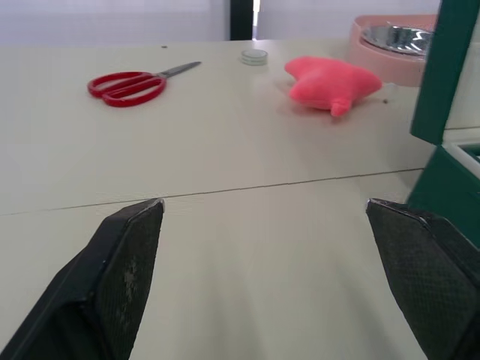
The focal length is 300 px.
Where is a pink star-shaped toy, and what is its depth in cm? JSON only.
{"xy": [328, 83], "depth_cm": 31.9}
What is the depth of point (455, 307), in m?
0.061
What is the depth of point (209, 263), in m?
0.188
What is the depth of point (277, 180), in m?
0.251
